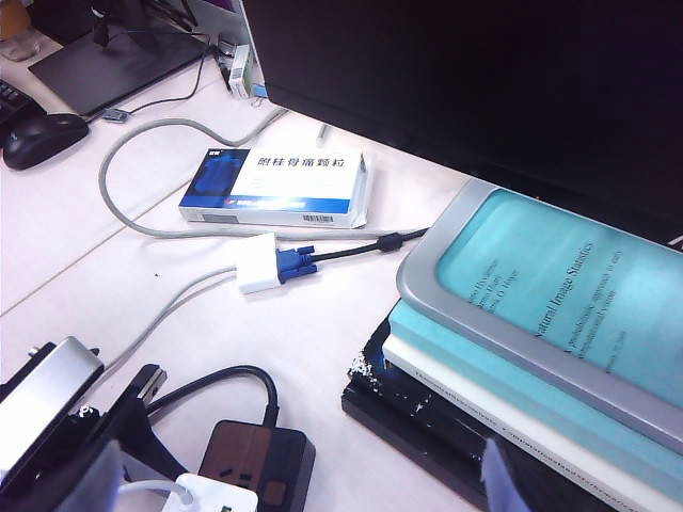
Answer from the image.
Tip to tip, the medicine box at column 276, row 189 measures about 8.0 in.
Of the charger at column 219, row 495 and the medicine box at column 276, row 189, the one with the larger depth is the medicine box.
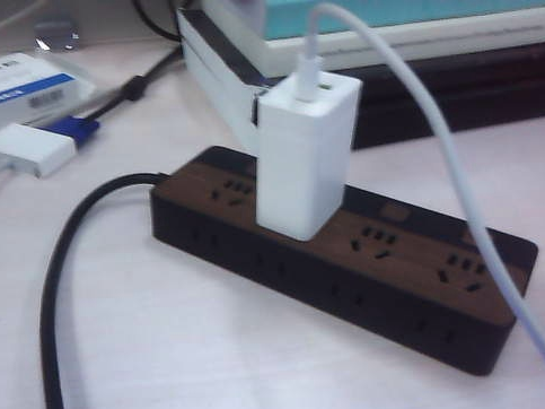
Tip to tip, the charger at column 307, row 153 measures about 3.3 in.
